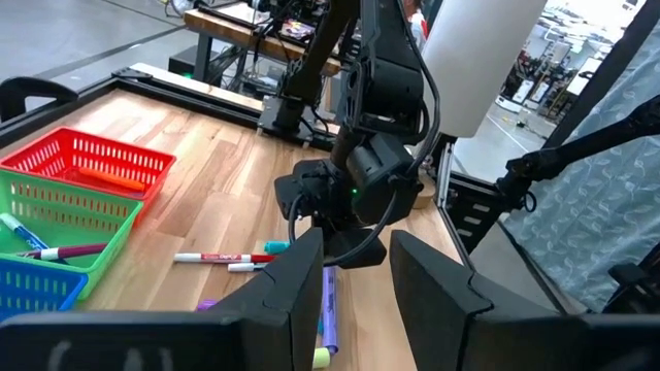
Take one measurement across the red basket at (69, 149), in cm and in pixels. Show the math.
True size: about 16.3 cm
Opposite edges: (37, 140), (157, 191)
Size in the image = sqrt((157 - 37)^2 + (191 - 140)^2) = 130 px
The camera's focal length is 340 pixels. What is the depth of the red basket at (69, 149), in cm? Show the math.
Depth = focal length * true size / size in the image = 340 * 16.3 / 130 = 42.6 cm
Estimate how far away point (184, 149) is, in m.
0.602
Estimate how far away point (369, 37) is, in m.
0.366
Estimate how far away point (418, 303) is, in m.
0.083
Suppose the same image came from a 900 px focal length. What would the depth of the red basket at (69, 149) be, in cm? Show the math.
Depth = focal length * true size / size in the image = 900 * 16.3 / 130 = 112.8 cm
